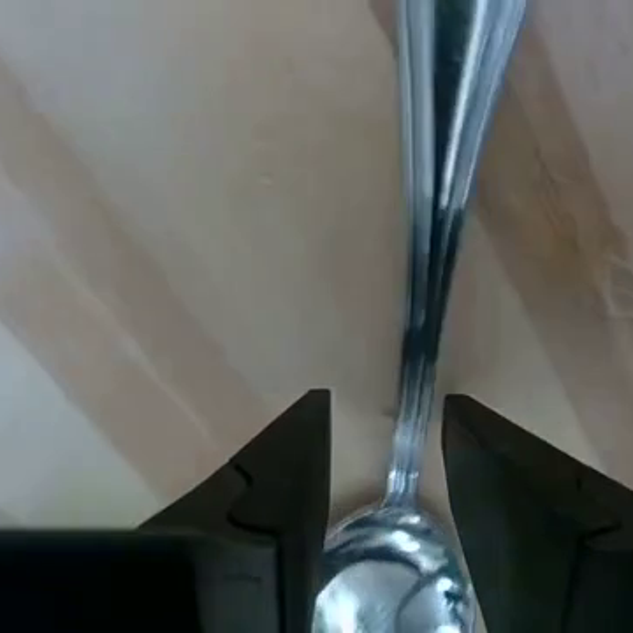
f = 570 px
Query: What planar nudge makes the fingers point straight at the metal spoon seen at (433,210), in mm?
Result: 5 mm to the right, then 39 mm up
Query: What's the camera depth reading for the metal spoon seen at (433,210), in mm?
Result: about 95 mm
